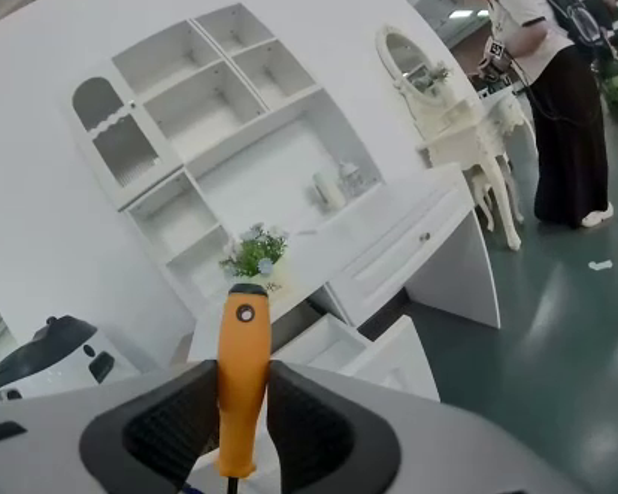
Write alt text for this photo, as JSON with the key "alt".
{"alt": "Tilted view of a gripper holding an orange-handled tool in front of a white desk with shelves and an open drawer"}
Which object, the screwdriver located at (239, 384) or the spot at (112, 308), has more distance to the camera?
spot at (112, 308)
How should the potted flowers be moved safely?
Grip the pot from its sides and keep it upright, without squeezing the flowers.
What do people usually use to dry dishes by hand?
A tea towel
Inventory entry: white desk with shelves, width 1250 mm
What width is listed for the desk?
The listed width is 1250 mm.
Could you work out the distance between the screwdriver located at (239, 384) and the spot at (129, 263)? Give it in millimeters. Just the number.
1055
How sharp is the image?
It is somewhat soft and blurry, especially towards the edges.
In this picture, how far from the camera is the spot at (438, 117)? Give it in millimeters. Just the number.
1480
